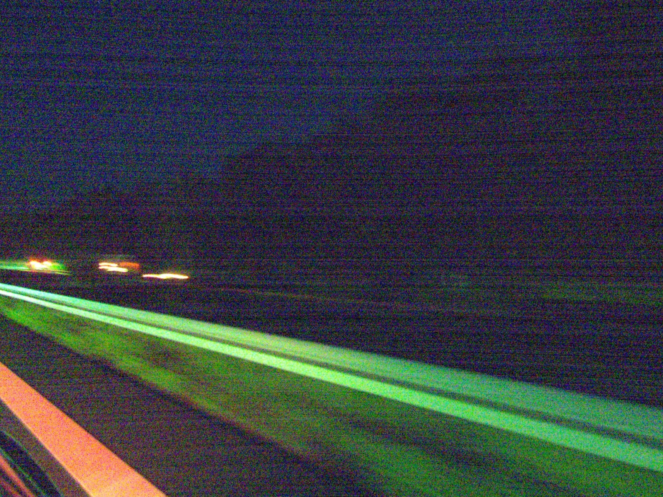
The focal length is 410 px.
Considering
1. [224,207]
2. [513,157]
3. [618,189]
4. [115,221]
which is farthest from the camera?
[115,221]

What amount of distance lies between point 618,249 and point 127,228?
63.4 m

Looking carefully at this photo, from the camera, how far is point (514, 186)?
82.0 feet

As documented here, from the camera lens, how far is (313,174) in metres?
42.5

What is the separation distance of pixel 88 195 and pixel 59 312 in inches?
3129

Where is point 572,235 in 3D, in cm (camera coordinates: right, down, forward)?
(1389, -74, 2348)

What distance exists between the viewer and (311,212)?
4093 centimetres

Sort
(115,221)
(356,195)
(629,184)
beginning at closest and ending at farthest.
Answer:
(629,184)
(356,195)
(115,221)

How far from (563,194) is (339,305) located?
16.7 m

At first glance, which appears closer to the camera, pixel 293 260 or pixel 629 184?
pixel 629 184

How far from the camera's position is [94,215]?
7339 centimetres

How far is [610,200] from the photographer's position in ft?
71.3

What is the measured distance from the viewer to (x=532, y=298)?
18709mm

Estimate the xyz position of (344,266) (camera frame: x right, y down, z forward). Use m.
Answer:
(1.08, 1.41, 33.69)

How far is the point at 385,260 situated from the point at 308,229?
996 centimetres

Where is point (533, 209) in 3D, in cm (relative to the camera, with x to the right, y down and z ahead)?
(1228, -230, 2471)

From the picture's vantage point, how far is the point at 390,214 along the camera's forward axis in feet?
103

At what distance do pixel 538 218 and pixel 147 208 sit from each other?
56098 mm

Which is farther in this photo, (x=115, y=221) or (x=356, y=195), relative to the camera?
(x=115, y=221)

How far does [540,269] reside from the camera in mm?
23263

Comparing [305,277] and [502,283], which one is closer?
[502,283]

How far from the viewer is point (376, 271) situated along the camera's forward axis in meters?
31.4

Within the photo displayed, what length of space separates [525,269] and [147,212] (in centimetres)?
5434
